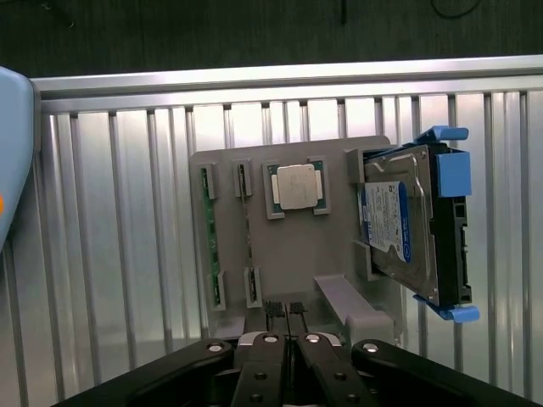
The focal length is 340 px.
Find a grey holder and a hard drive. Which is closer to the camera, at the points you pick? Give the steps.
Grey holder: at (281, 254), depth ≈ 34.9 cm
Hard drive: at (394, 220), depth ≈ 25.7 cm
Depths: 25.7 < 34.9
Answer: hard drive
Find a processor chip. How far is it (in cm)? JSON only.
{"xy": [294, 186], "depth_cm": 33.3}
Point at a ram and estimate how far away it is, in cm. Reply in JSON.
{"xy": [208, 236], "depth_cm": 31.8}
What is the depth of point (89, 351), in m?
0.36
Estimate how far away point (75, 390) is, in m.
0.36
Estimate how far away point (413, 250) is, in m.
0.23
